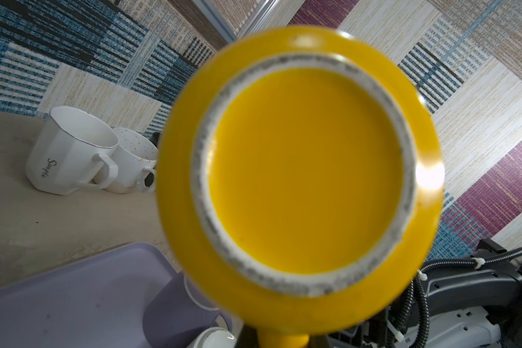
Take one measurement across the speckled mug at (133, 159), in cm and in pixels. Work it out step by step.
True size: about 11.8 cm
Edges: (129, 192), (137, 132)
Size in pixels = sqrt((137 - 129)^2 + (192 - 132)^2) = 61 px
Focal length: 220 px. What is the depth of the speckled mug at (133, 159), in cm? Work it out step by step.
Depth = focal length * true size / size in pixels = 220 * 11.8 / 61 = 42.6 cm
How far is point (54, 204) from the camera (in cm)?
33.7
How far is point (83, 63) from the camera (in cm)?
45.9
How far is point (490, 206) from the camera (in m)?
0.605
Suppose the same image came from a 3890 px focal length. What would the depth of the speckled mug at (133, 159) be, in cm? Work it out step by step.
Depth = focal length * true size / size in pixels = 3890 * 11.8 / 61 = 752.5 cm
